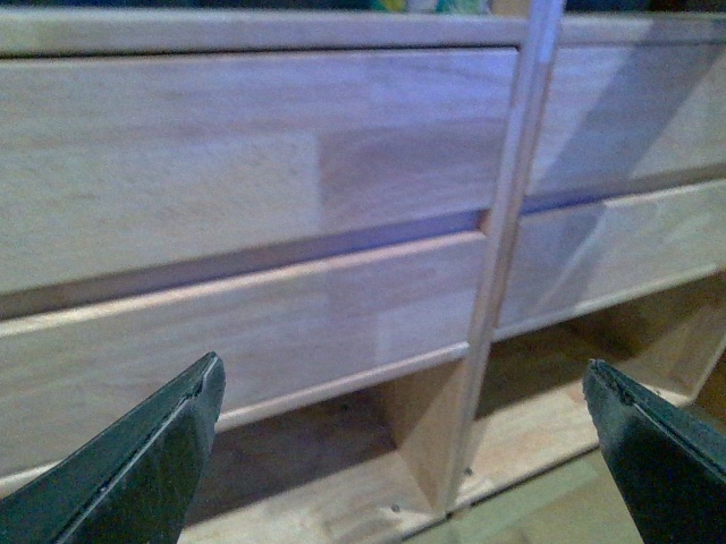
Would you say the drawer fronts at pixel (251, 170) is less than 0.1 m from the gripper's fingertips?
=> no
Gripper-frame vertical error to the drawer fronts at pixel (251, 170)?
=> down 0.020 m
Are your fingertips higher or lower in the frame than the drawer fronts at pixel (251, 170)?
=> lower
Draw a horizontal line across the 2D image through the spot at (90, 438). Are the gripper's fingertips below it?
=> no
